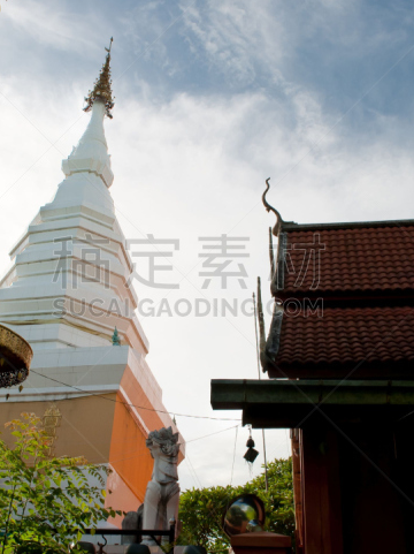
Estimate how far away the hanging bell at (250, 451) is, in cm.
549.2
